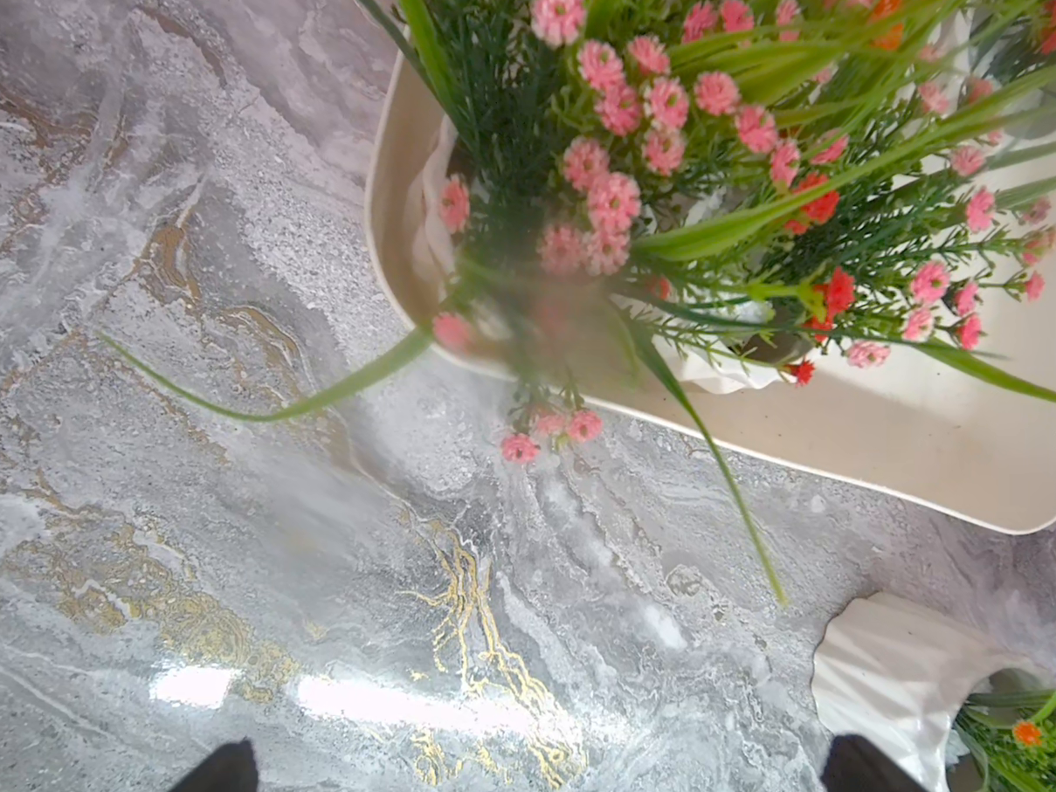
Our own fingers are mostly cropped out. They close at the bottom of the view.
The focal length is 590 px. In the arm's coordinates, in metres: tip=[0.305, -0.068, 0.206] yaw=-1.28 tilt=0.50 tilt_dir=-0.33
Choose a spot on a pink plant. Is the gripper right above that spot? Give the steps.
Pink plant: at (717, 91)
Going straight down, the gripper lands at: (422, 518)
Gap right in the image ≈ 0.049 m
Gap up in the image ≈ 0.117 m
Image right, in the arm's axes = (cos(yaw), sin(yaw)) = (cos(-1.28), sin(-1.28)) = (0.287, -0.958)
Image up, in the arm's axes = (-sin(yaw), cos(yaw)) = (0.958, 0.287)
Move = gap right · image right + gap up · image up = 0.049 · (0.287, -0.958) + 0.117 · (0.958, 0.287) = (0.126, -0.013) m
Goal = tip + move = (0.305, -0.068) + (0.126, -0.013) = (0.431, -0.081) m
Length of the move = √(0.126² + (-0.013)²) = 0.127 m
Lined up (within 0.02 m)? 0.127 ≥ 0.02, so no
